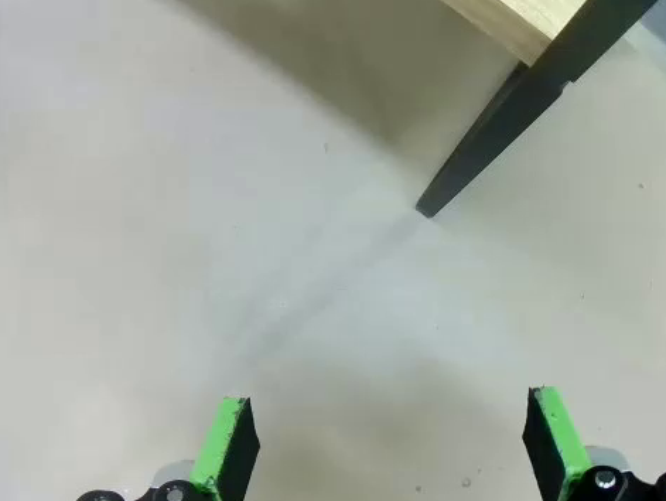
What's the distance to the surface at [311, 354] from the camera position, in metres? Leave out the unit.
0.252
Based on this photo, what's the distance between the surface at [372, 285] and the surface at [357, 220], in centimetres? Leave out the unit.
3.5
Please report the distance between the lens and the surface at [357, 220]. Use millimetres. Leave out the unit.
265
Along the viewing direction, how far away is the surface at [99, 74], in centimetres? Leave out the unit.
27.1
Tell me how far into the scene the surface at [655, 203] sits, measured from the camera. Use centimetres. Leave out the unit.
27.7
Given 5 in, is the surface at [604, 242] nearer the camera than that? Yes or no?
no
